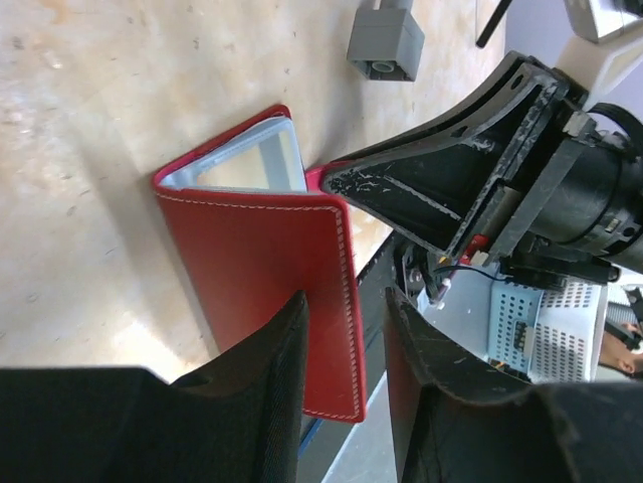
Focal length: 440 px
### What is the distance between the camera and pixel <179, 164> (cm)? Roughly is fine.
17

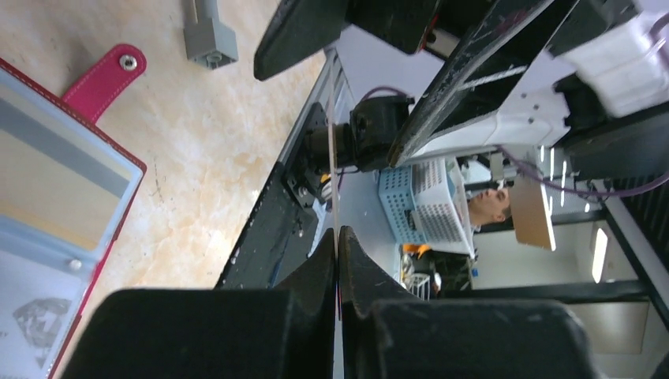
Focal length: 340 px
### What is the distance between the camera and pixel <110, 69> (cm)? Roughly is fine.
21

